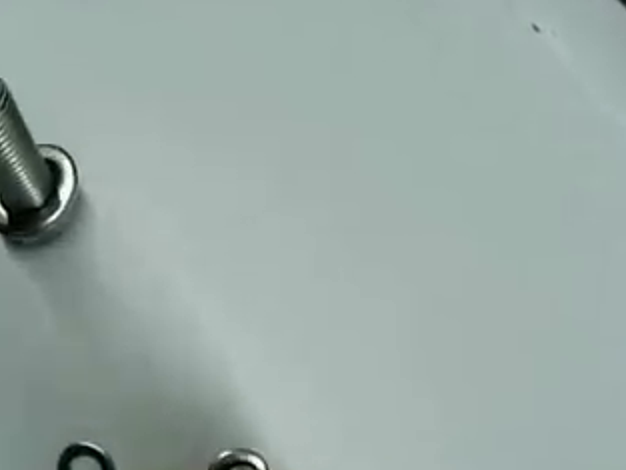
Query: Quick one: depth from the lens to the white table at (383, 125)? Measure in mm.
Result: Its depth is about 200mm.
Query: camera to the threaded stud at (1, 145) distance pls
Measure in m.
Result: Estimated at 0.086m.
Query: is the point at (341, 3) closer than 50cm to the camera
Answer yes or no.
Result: yes
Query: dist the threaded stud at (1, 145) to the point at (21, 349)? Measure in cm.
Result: Around 7.3cm, point to point.
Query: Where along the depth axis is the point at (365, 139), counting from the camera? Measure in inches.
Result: Estimated at 7.6in.
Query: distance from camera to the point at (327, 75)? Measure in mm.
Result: Approximately 204mm.
